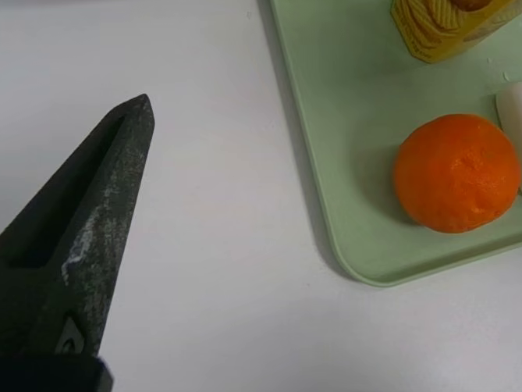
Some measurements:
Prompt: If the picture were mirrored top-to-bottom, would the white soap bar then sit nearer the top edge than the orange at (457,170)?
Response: no

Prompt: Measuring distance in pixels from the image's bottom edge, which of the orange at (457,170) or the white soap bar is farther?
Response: the white soap bar

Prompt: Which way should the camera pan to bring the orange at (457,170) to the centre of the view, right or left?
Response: right

